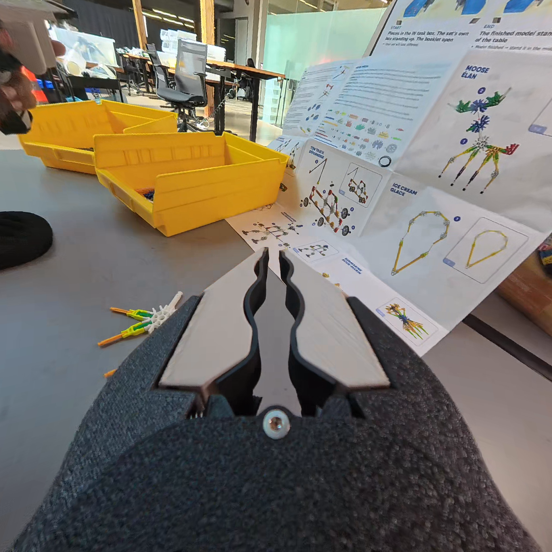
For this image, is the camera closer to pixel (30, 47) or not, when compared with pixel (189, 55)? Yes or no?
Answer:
Yes
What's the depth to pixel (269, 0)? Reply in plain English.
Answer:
454.4 cm from the camera.
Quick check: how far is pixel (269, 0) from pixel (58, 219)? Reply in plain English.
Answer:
I'd say 676.4 cm.
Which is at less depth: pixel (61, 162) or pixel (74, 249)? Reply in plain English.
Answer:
Should be pixel (74, 249).
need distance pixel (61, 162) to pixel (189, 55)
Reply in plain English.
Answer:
Close to 383.3 cm.
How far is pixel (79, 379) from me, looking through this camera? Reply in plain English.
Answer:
Roughly 19.9 cm from the viewpoint.
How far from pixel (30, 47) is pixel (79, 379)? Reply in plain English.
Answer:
I get 37.3 cm.
